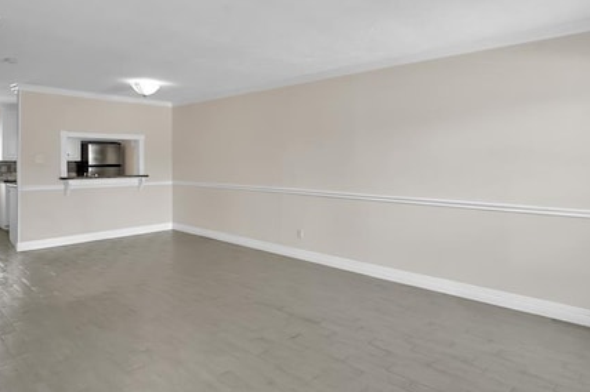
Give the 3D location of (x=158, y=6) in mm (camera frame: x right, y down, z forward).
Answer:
(-1016, -1411, 2777)

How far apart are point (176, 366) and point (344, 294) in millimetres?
1967

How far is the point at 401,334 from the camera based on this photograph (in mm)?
3283

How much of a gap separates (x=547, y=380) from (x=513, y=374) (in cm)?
19

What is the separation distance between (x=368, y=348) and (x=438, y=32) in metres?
2.73

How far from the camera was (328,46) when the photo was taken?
3.89 meters

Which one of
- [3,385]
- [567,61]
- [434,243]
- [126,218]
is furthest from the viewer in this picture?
[126,218]

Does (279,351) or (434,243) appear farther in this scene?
(434,243)

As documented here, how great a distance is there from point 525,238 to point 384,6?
8.06ft

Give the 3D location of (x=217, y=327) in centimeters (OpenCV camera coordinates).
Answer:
(-64, 107, 336)

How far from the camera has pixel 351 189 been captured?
198 inches

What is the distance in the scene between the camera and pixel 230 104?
21.4 feet

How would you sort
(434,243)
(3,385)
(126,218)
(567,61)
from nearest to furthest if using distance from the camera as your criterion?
1. (3,385)
2. (567,61)
3. (434,243)
4. (126,218)

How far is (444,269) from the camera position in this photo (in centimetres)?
426

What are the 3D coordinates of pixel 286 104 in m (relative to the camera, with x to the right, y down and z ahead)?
(-0.13, -1.35, 5.66)

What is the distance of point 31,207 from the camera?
5.93 m

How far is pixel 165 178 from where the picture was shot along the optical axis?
7676 millimetres

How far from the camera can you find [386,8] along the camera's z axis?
2909mm

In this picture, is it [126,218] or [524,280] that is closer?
[524,280]

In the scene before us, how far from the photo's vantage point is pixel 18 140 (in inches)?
228

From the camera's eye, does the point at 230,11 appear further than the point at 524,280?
No

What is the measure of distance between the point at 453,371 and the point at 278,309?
62.5 inches

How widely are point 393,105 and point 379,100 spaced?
0.20 meters
